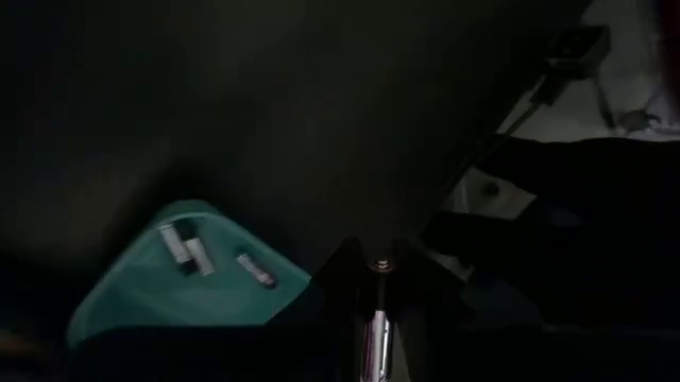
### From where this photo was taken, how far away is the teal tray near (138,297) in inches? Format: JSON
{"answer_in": 8.8}

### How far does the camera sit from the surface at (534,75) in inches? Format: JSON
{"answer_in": 14.5}

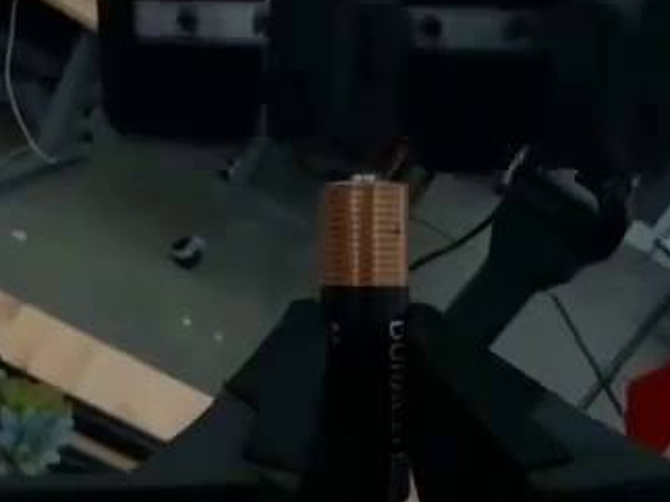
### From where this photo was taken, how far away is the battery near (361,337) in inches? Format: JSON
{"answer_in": 4.0}

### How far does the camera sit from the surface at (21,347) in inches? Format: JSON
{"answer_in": 25.5}

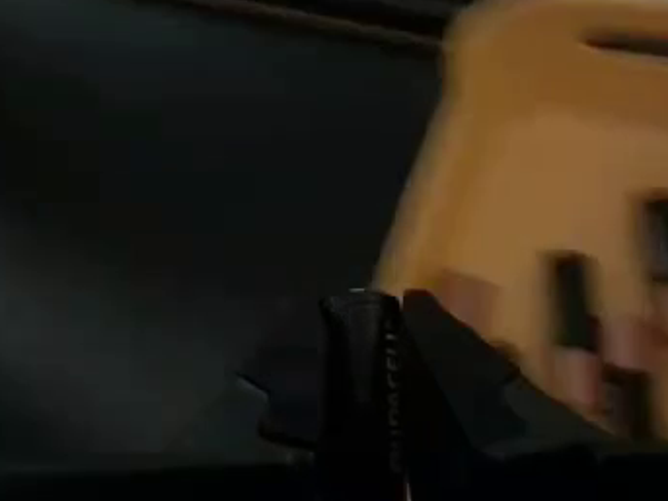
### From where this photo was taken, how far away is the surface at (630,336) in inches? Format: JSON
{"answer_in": 7.8}

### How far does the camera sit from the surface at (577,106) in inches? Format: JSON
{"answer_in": 8.6}

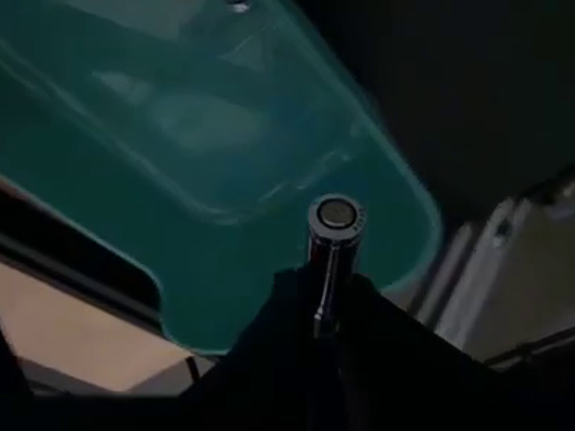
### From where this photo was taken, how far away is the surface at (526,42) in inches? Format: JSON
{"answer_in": 6.5}

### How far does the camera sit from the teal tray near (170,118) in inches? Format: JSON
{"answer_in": 6.9}

